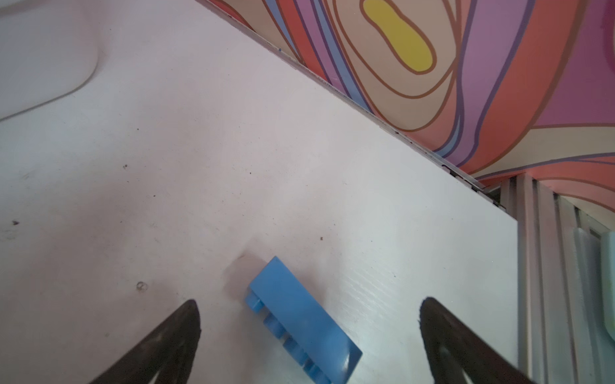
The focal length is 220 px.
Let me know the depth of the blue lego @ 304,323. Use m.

0.111m

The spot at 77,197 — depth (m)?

0.130m

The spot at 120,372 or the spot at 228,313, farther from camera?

the spot at 228,313

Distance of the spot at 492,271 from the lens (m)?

0.195m

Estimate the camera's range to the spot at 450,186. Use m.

0.220m

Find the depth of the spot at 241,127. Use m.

0.179m

